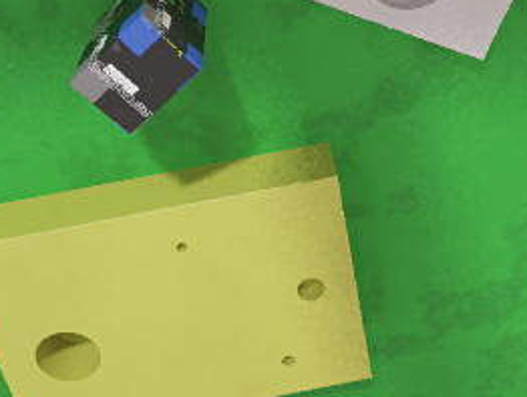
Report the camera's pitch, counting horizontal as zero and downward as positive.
60°

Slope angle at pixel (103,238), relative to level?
0°

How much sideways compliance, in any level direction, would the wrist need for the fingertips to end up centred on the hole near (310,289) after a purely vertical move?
18.3 cm

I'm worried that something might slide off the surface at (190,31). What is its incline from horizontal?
90°

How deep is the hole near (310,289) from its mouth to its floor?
1.4 cm

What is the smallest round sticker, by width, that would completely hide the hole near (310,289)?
1.5 cm

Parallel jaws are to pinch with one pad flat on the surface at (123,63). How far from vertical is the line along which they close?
0°

